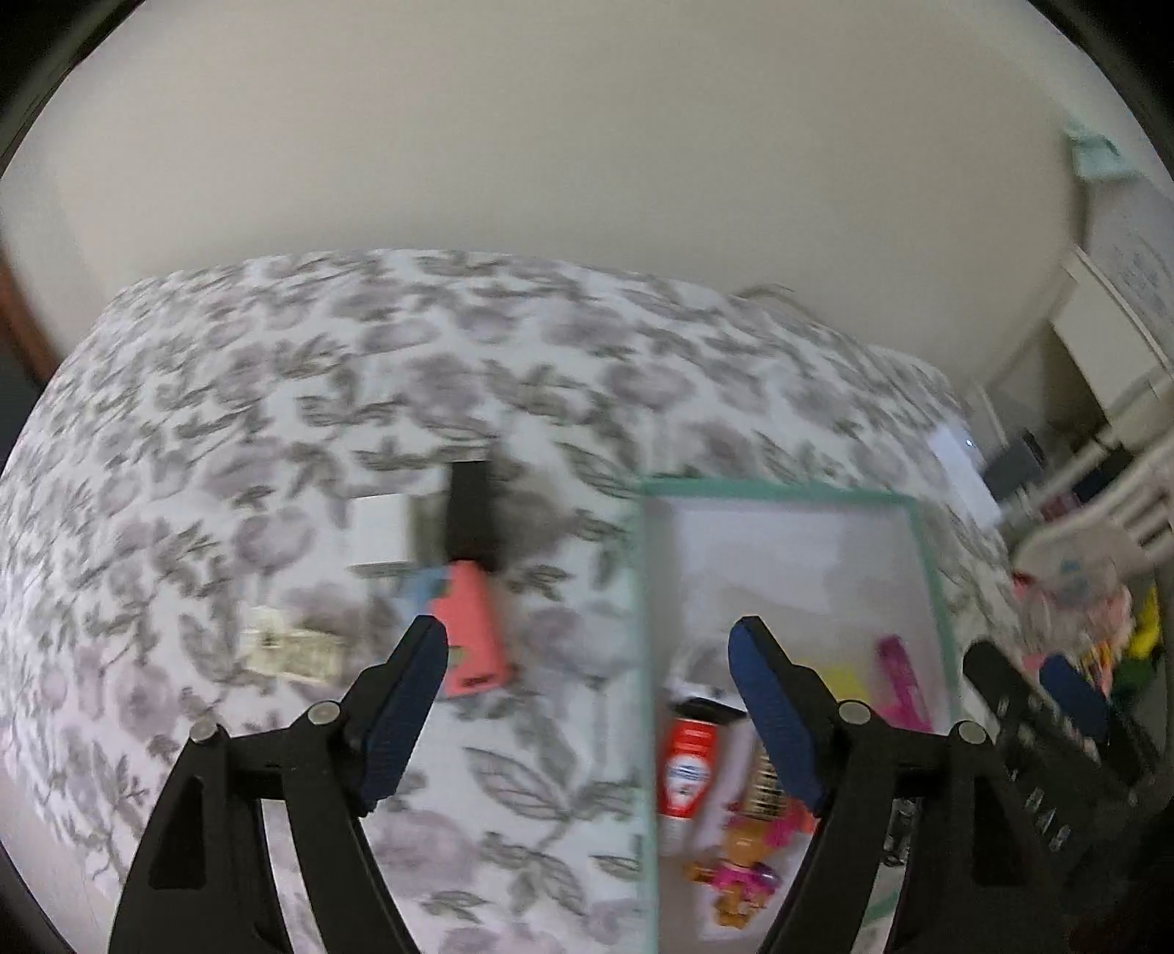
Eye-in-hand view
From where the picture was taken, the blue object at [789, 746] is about 7 cm away.
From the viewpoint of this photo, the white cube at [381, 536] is 22 cm away.
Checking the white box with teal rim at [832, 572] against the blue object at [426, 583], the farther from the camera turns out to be the white box with teal rim.
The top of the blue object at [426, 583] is 2 cm above the bed.
